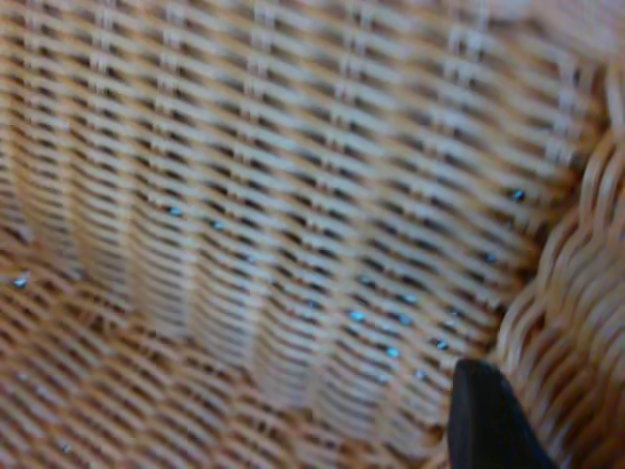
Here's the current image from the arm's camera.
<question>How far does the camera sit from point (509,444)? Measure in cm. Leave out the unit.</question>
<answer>9.4</answer>
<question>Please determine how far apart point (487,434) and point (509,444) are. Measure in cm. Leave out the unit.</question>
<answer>0.4</answer>
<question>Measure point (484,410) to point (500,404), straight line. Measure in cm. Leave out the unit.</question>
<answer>0.4</answer>
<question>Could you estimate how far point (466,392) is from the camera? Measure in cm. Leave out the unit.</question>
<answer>11.0</answer>
